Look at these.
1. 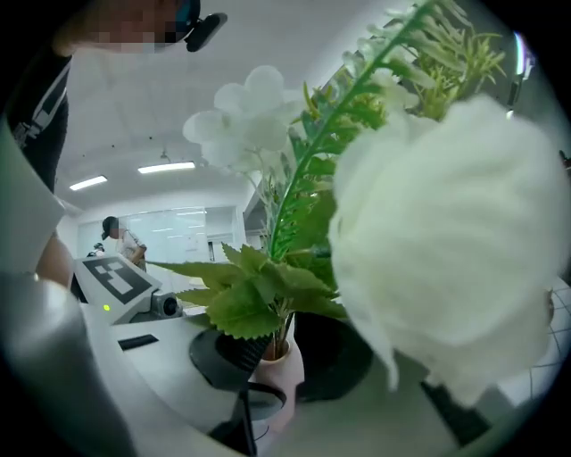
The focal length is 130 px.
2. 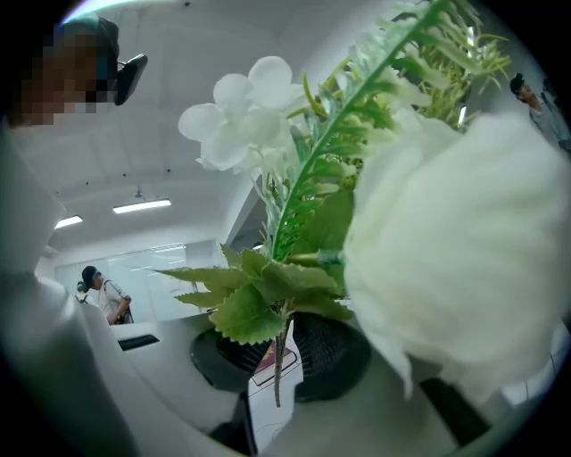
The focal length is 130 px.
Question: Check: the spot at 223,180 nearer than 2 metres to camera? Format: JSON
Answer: {"value": false}

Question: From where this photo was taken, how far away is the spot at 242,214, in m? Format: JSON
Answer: {"value_m": 2.27}

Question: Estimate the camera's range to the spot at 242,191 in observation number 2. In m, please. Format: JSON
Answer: {"value_m": 2.00}

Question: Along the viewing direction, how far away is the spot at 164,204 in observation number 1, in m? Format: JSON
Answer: {"value_m": 2.74}

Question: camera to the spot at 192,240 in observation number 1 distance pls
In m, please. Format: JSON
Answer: {"value_m": 3.05}

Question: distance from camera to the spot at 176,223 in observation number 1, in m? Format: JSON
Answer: {"value_m": 2.93}

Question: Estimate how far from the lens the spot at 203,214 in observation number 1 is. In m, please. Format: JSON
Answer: {"value_m": 3.27}

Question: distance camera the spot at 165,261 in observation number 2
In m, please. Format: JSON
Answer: {"value_m": 2.61}

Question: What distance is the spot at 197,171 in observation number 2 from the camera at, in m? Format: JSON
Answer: {"value_m": 2.52}

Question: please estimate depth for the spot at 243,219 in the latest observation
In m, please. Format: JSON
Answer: {"value_m": 2.49}

